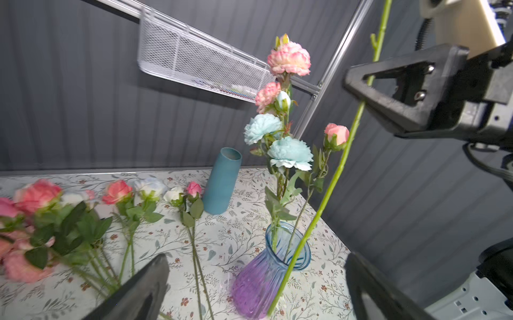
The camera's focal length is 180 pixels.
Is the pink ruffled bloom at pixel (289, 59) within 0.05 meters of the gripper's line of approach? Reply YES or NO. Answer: NO
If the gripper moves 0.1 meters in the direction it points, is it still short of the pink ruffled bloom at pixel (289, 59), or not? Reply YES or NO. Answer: YES
